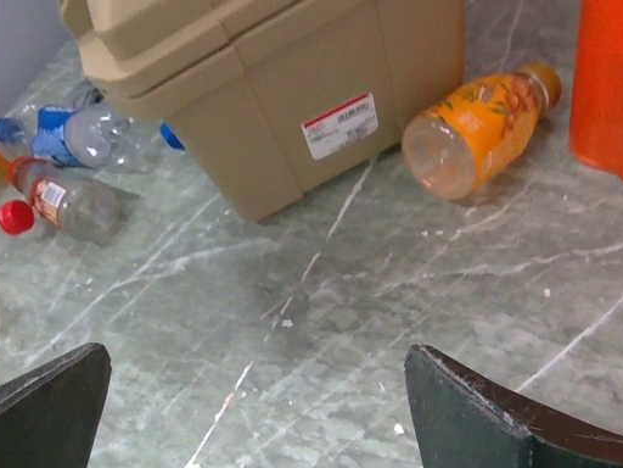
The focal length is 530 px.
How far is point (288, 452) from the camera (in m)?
0.352
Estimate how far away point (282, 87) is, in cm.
33.4
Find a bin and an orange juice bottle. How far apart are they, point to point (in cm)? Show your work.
Bin: pixel (287, 84), depth ≈ 33.4 cm
Orange juice bottle: pixel (466, 137), depth ≈ 33.2 cm
Difference across the image ≈ 11.8 cm
Depth difference = 33.4 - 33.2 = 0.2 cm
Total distance = √(difference across the image² + depth difference²) = √(11.8² + 0.2²) = 11.8 cm
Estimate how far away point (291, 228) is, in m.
0.436
